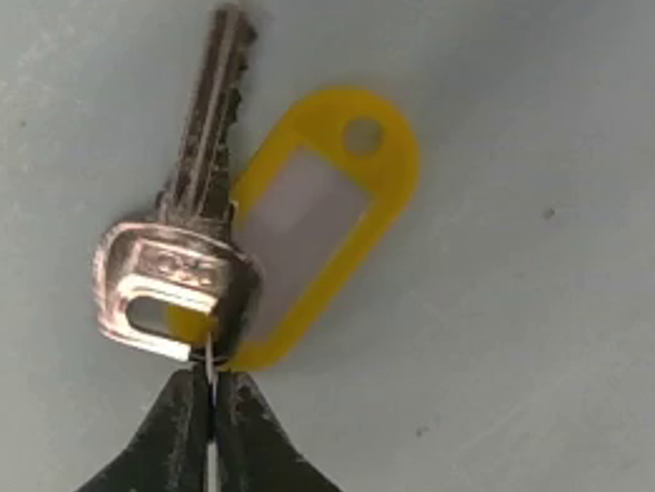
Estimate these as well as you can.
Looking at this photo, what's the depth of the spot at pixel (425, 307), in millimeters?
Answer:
Around 156 millimeters
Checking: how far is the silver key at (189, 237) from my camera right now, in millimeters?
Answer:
Around 145 millimeters
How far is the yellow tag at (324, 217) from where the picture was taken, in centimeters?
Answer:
Around 15.0 centimeters
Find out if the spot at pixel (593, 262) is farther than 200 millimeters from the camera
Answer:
No
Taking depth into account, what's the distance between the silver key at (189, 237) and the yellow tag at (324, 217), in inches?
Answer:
Around 0.8 inches
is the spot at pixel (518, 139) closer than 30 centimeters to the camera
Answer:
Yes
